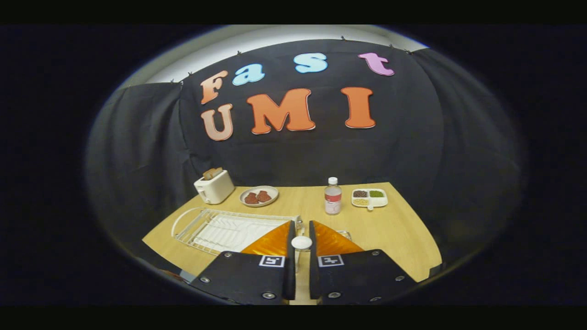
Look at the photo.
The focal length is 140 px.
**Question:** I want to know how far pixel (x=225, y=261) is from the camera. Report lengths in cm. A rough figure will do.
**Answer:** 7 cm.

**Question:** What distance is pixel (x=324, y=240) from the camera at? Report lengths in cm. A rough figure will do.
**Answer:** 10 cm.

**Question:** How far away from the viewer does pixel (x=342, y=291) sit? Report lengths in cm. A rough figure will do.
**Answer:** 5 cm.

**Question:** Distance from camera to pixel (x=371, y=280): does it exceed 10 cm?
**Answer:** No.

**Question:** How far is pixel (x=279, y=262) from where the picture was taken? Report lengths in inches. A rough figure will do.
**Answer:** 3 in.

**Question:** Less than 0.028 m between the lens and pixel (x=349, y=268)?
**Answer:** No.

